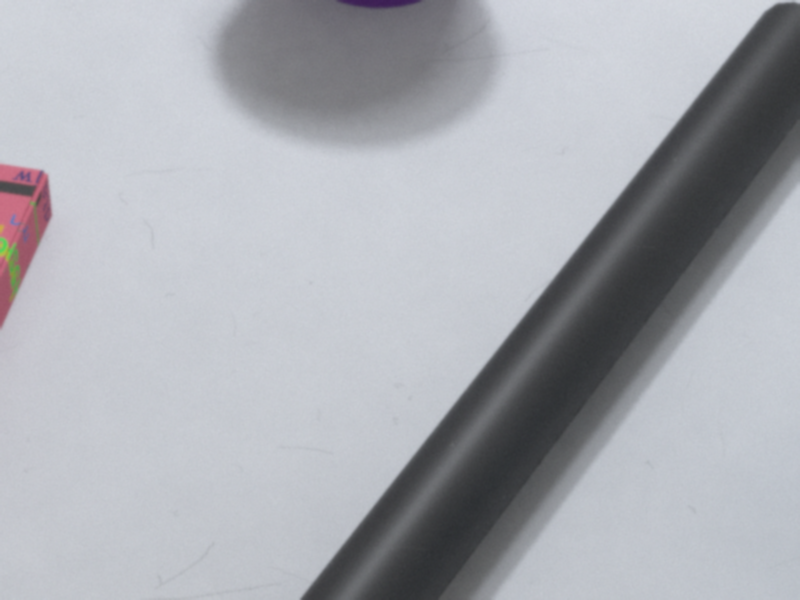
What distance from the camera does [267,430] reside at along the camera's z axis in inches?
31.78

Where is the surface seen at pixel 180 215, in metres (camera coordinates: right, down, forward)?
(-0.057, -0.022, 0.863)

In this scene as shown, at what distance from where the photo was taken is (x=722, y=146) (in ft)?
2.774

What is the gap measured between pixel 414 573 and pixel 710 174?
0.153 meters

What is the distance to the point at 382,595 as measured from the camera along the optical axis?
29.06 inches

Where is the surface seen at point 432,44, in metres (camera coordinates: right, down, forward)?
(0.009, -0.071, 0.913)

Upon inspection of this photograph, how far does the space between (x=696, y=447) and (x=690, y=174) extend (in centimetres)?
7.6

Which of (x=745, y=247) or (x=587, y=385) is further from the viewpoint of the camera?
(x=745, y=247)

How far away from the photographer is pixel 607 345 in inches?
31.56

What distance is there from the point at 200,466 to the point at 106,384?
37 millimetres

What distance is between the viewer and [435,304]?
2.752ft

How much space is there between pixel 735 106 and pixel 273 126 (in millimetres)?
126

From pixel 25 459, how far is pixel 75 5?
0.174 meters

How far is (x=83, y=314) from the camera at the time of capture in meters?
0.836

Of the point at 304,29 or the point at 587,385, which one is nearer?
the point at 587,385

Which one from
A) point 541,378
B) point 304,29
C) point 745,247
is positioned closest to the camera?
point 541,378

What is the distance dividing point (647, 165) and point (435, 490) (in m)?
0.128

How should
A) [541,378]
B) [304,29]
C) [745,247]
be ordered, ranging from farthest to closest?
[304,29], [745,247], [541,378]

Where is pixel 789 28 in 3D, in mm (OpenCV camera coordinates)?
(104, -72, 877)

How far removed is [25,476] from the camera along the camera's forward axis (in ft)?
2.613

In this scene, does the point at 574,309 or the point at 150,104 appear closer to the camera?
the point at 574,309

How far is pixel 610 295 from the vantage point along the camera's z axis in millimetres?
807

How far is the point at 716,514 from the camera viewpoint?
30.98 inches
